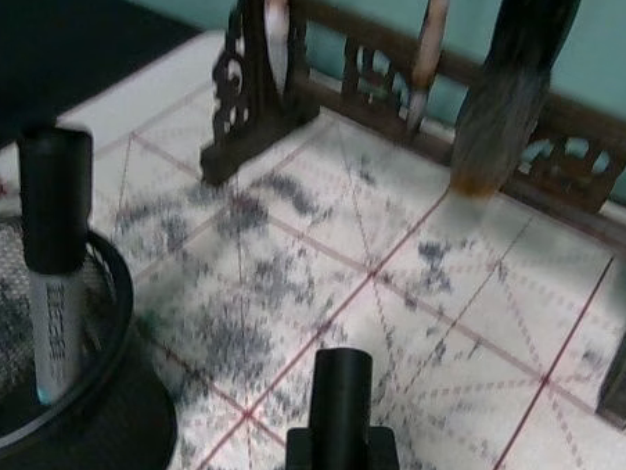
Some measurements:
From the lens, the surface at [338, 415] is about 159 mm away.
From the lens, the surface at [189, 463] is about 221 mm away.
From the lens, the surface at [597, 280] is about 288 mm away.
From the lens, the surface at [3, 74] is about 411 mm away.
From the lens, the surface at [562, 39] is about 193 mm away.
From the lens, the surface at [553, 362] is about 254 mm away.
